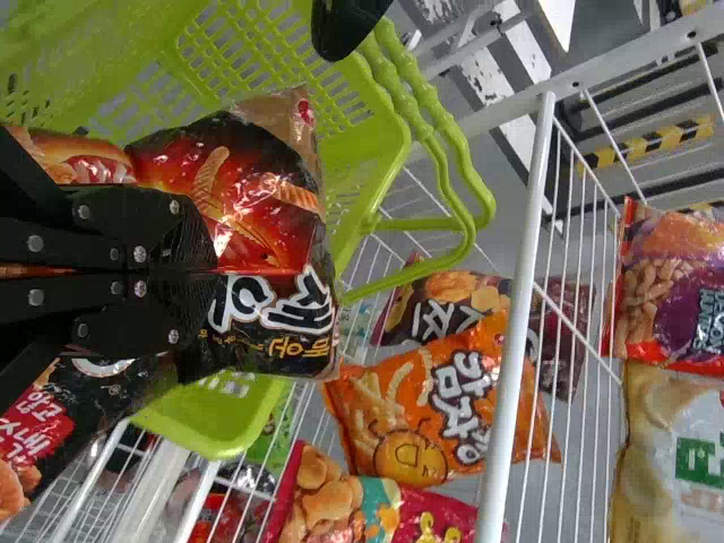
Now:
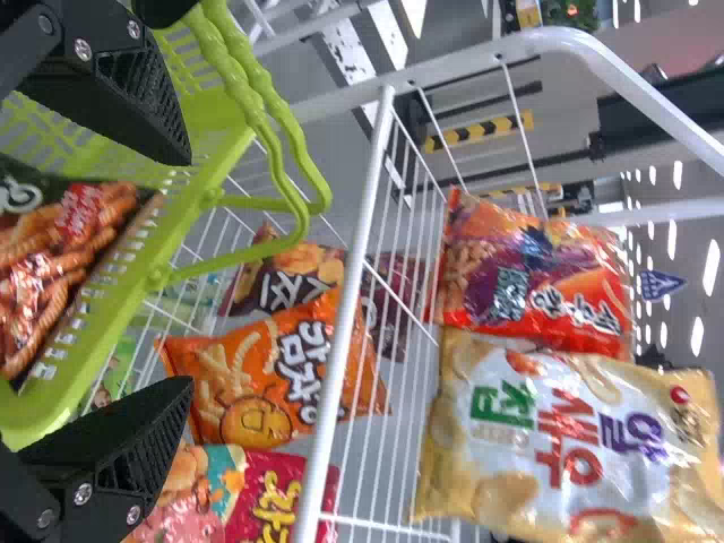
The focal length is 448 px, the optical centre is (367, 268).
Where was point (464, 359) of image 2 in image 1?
[661, 402]
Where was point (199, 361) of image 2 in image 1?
[354, 389]
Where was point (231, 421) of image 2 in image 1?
[385, 453]
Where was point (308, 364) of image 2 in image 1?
[464, 398]
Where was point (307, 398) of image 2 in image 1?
[463, 436]
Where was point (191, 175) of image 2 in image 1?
[346, 205]
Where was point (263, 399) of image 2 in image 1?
[417, 434]
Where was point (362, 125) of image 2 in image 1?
[505, 151]
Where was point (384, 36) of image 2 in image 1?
[524, 60]
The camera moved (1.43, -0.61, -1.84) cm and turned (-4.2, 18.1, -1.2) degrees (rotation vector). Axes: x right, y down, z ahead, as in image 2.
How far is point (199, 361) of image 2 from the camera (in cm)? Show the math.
Match in image 1: (354, 389)
Lens distortion: small
Without the rotation = (354, 389) rotated by (4.2, -18.1, 1.2) degrees = (205, 359)
Disparity in x = 205 - 199 = 6 px, too small to triangulate
Depth ~ 46.7 cm
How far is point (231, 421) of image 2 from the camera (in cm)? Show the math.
Match in image 1: (385, 453)
Lens distortion: small
Without the rotation = (385, 453) rotated by (4.2, -18.1, 1.2) degrees = (238, 421)
Disparity in x = 238 - 231 = 7 px, too small to triangulate
Depth ~ 47.5 cm
